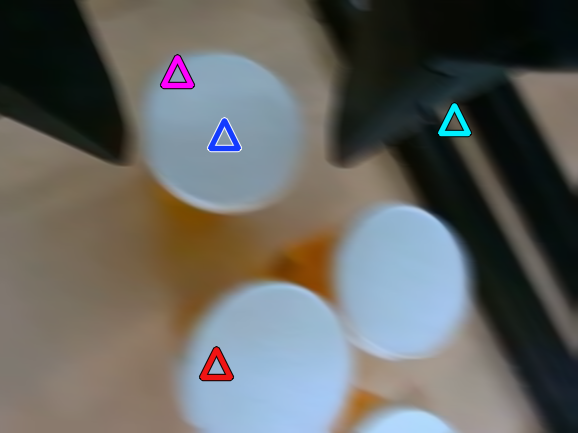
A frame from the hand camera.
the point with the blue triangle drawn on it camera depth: 10 cm
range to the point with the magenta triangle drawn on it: 10 cm
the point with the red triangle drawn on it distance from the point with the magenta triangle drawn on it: 8 cm
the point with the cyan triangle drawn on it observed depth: 22 cm
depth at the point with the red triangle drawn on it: 9 cm
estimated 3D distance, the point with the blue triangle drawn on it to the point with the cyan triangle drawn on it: 17 cm
